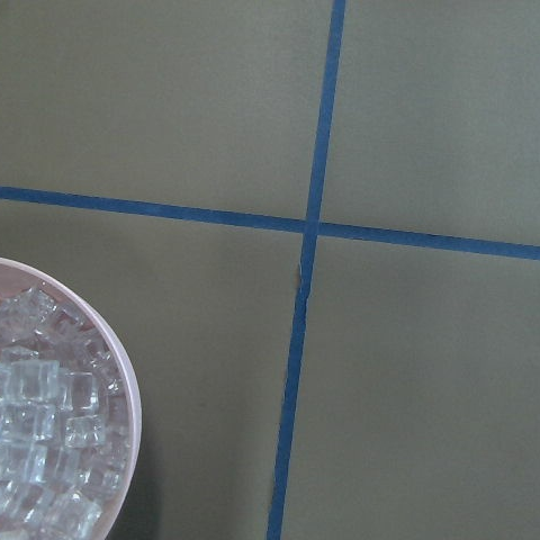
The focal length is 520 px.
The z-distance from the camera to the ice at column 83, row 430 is 33.0 cm.
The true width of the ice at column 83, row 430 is 2.5 cm.
